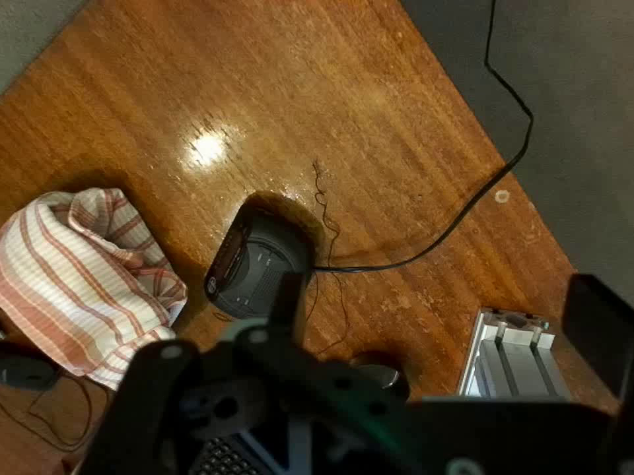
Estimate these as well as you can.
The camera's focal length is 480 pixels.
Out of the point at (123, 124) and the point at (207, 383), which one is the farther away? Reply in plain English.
It's the point at (123, 124).
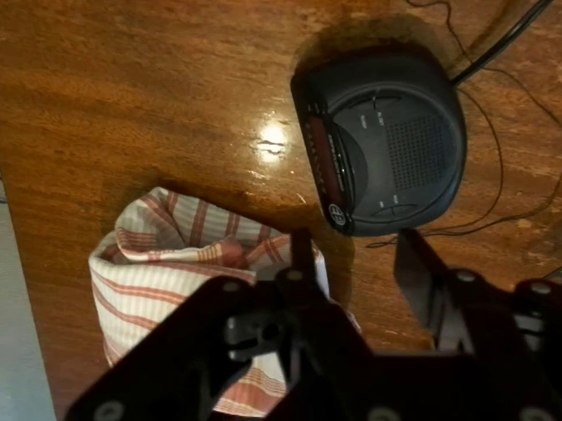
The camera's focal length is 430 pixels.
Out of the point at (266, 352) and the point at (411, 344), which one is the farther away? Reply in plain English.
It's the point at (411, 344).
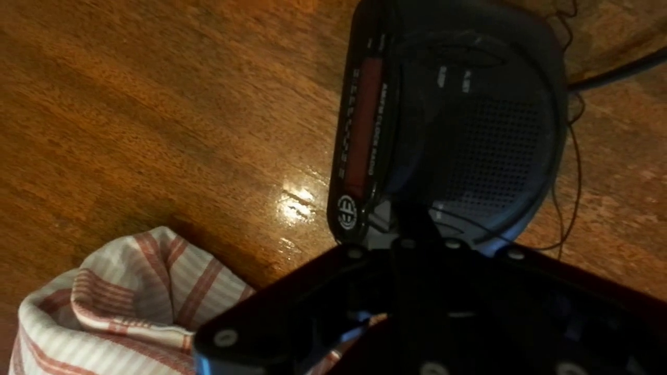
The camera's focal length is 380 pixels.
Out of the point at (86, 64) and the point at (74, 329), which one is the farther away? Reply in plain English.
It's the point at (86, 64).
